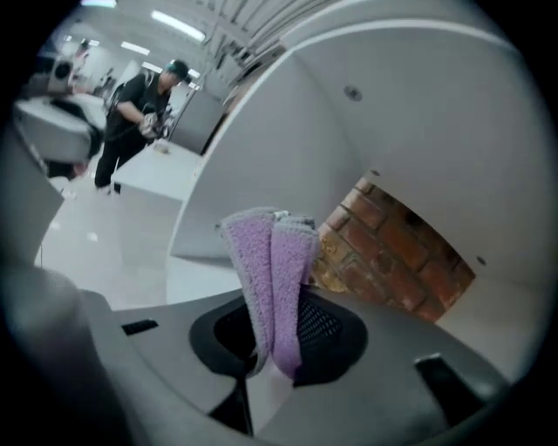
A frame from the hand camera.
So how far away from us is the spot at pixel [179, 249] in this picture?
Somewhere near 4.8 inches.
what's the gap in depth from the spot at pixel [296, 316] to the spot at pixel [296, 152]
It's 1.8 inches farther away.
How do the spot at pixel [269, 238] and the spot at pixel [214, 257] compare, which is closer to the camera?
Looks like the spot at pixel [269, 238].
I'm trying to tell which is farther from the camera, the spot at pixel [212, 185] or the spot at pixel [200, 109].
Looks like the spot at pixel [200, 109].
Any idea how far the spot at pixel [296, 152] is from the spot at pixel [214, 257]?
The distance is about 6.3 inches.
